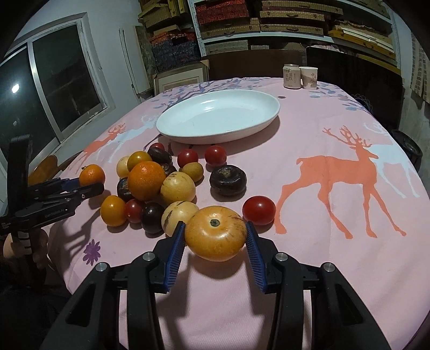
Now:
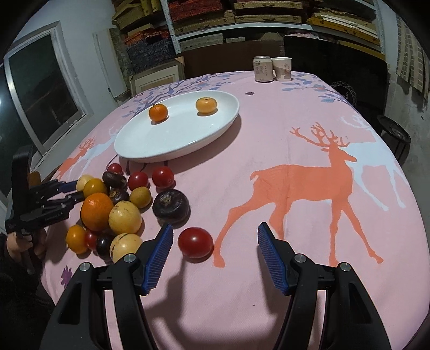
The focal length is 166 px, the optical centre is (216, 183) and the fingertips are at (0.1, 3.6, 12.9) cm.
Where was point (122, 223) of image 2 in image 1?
[179, 190]
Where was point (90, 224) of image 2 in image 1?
[138, 192]
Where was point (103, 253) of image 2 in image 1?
[151, 223]
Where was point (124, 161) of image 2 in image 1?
[165, 143]
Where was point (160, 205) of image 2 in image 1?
[219, 177]
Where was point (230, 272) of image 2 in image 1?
[293, 237]
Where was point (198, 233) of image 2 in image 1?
[263, 200]
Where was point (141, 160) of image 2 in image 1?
[188, 140]
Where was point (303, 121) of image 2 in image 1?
[332, 123]
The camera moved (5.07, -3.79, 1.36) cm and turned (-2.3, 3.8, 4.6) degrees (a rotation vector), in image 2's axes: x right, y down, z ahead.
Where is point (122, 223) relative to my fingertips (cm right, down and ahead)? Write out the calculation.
Same point in image 1: (179, 190)
Lens distortion: too large to triangulate
Depth ≈ 15.3 cm
Right of the camera ≈ -10.0 cm
Down from the camera ≈ 4.2 cm
Offset = (right, down, depth) - fingertips = (-10.0, 4.2, 15.3) - (0.1, 3.6, 12.9) = (-10.1, 0.6, 2.4) cm
Between the fingers? no
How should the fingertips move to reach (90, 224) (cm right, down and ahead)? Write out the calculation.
Same point in image 1: (138, 192)
Lens distortion: too large to triangulate
Depth ≈ 14.3 cm
Right of the camera ≈ -14.2 cm
Down from the camera ≈ 4.7 cm
Offset = (right, down, depth) - fingertips = (-14.2, 4.7, 14.3) - (0.1, 3.6, 12.9) = (-14.3, 1.1, 1.4) cm
Between the fingers? no
